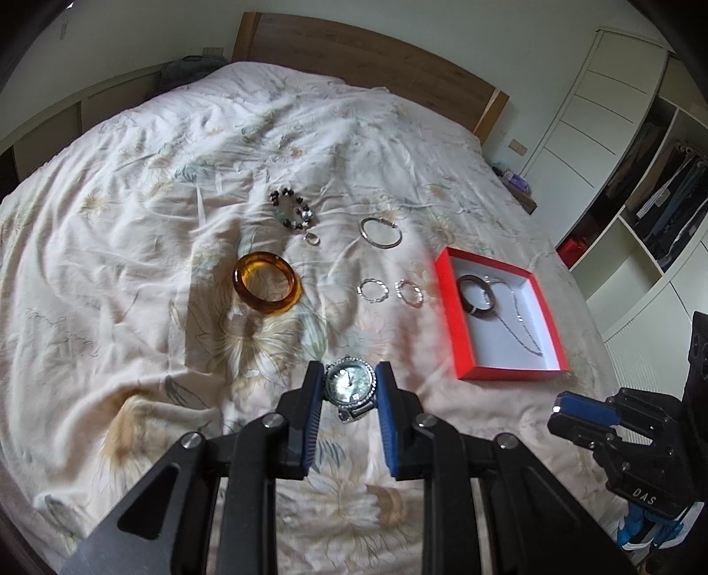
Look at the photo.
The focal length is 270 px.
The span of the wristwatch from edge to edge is 0.9 inches.
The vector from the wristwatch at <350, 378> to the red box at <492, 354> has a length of 12.3 inches.
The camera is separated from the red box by 13.6 inches.
